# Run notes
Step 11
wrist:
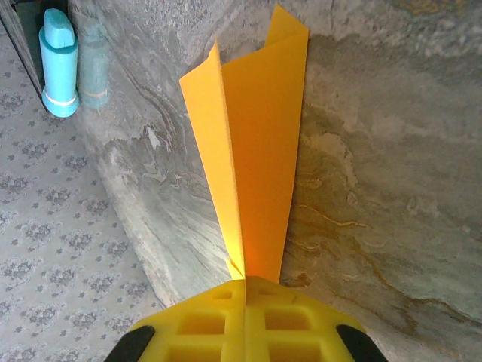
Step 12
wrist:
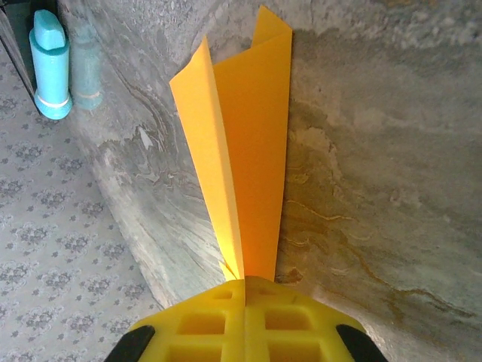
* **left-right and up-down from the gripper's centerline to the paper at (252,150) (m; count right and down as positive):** [0.002, -0.040]
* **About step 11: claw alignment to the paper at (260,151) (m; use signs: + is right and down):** [0.005, -0.039]
